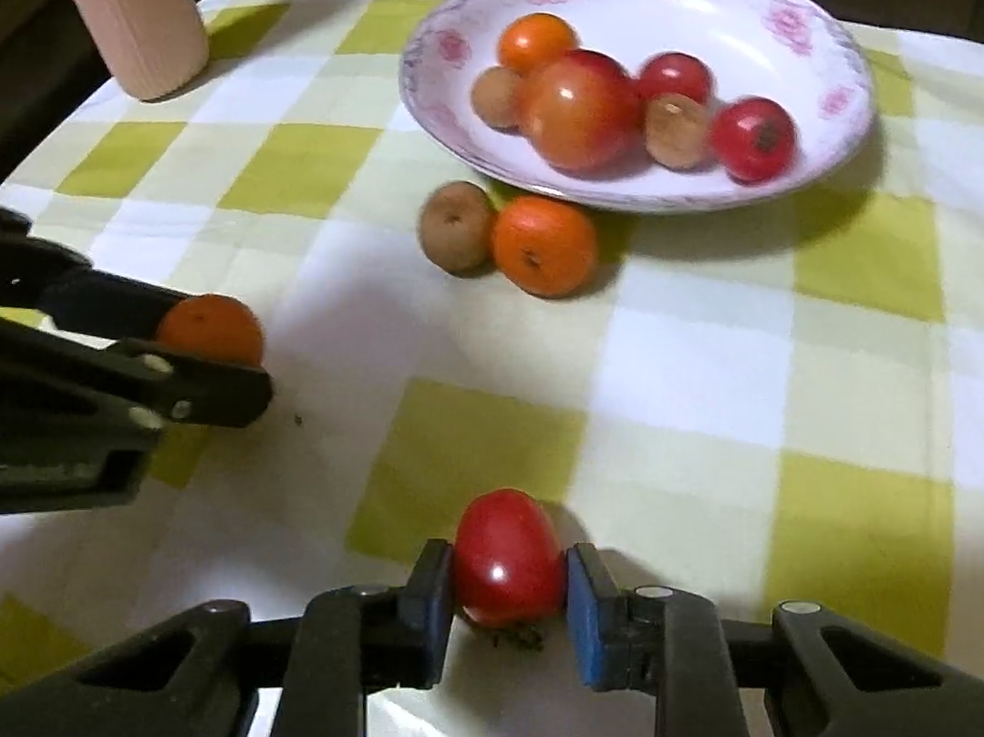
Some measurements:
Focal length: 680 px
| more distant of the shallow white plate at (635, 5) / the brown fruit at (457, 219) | shallow white plate |
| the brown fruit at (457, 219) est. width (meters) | 0.024 |
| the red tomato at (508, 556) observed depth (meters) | 0.138 |
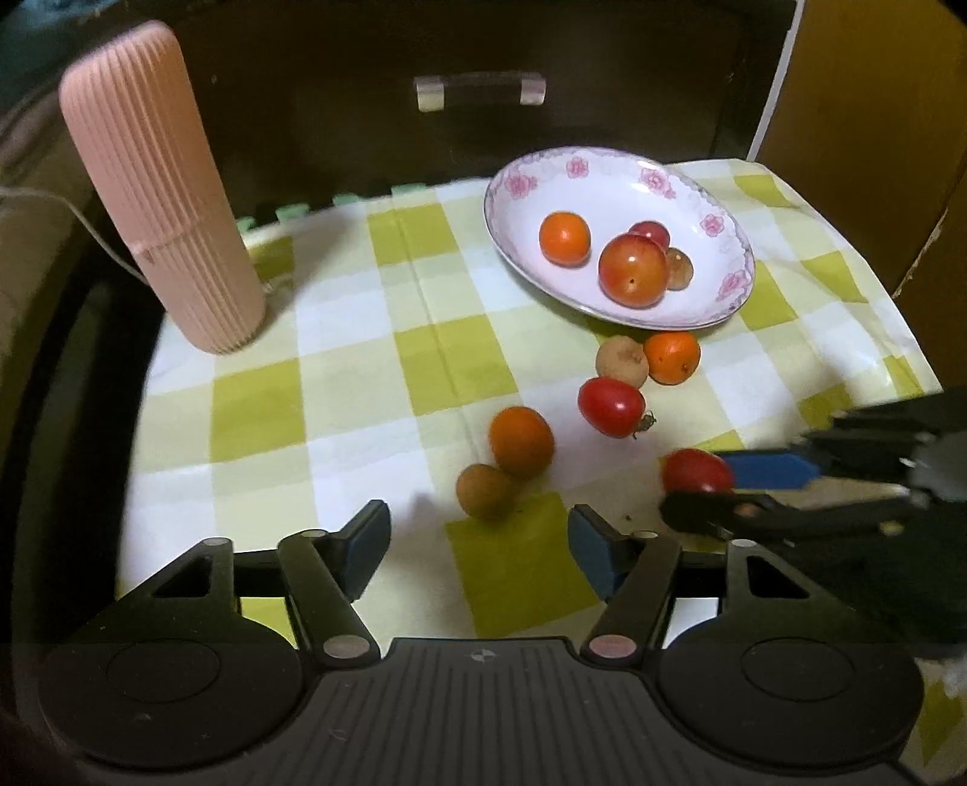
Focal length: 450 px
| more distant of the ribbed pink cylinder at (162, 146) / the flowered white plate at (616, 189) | flowered white plate |
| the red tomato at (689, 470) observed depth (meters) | 0.179 |
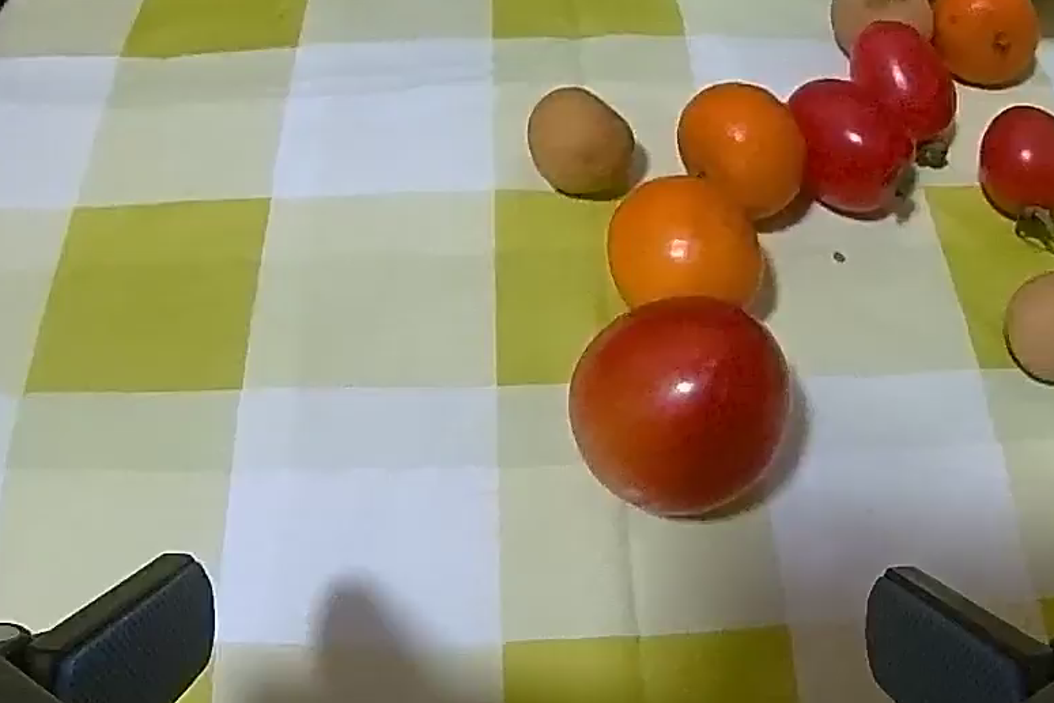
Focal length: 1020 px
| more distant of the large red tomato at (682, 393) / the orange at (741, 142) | orange |
